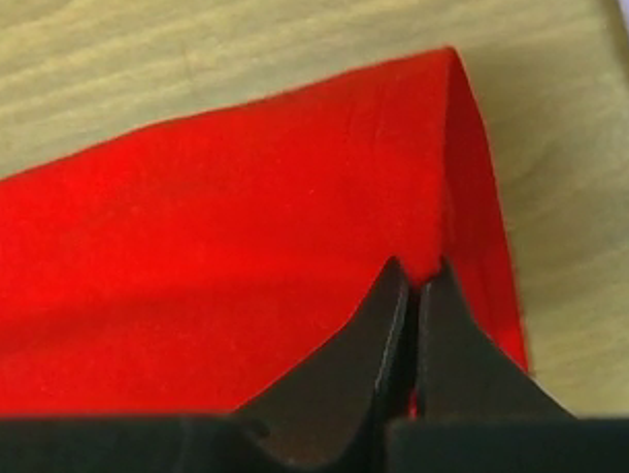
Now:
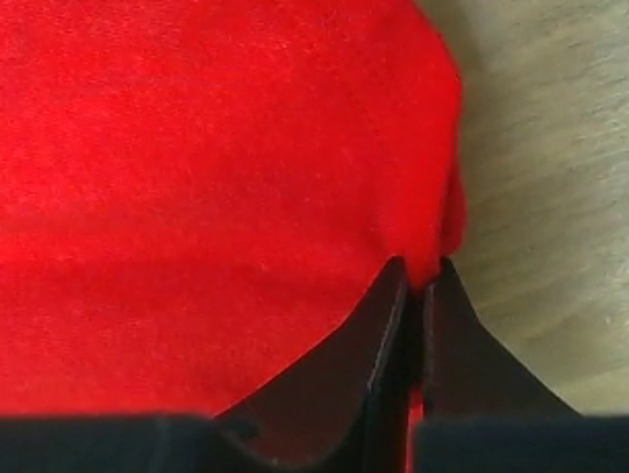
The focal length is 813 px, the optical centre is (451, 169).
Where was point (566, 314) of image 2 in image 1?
hidden
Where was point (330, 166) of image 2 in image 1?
hidden
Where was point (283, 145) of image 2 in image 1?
hidden
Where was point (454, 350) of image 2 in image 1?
on the gripper
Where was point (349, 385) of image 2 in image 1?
on the gripper
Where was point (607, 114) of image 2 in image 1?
out of view
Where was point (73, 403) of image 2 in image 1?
out of view
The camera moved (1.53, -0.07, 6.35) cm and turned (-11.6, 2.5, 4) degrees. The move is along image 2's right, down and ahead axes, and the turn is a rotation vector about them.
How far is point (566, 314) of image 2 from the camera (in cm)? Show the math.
Same point in image 1: hidden, so can't triangulate
Depth by eye ≈ 15.7 cm
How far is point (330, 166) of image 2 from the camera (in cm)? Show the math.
Same point in image 1: hidden, so can't triangulate
Depth by eye ≈ 14.3 cm
